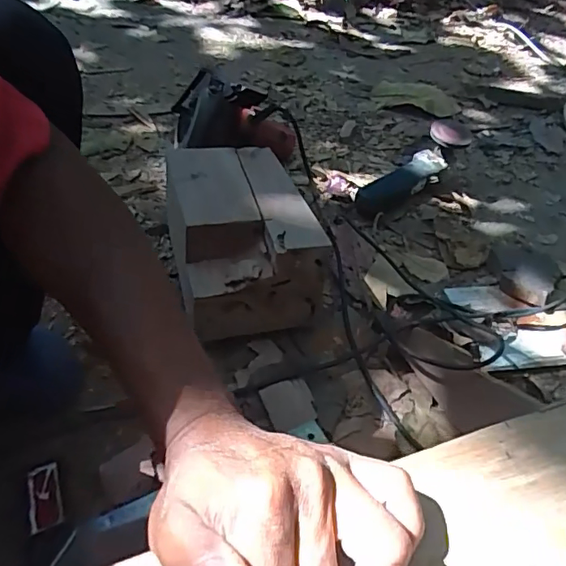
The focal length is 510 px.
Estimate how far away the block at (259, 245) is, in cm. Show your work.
Edges: (248, 147), (248, 336)
Real span ≈ 27.7 cm
Span in the image = 336 − 147 = 189 px
Distance = focal length × real span ÷ span in the image = 510 × 27.7 ÷ 189 = 74.7 cm
